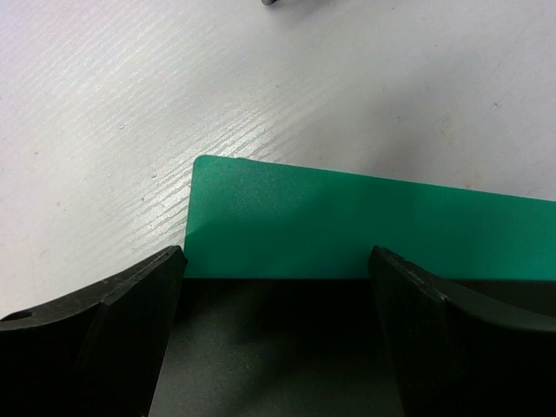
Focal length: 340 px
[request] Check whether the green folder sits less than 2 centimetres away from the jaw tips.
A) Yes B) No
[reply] B) No
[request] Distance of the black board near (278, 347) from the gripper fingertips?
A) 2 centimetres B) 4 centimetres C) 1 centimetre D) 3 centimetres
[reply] B) 4 centimetres
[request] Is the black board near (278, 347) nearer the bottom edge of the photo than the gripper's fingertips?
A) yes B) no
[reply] A) yes
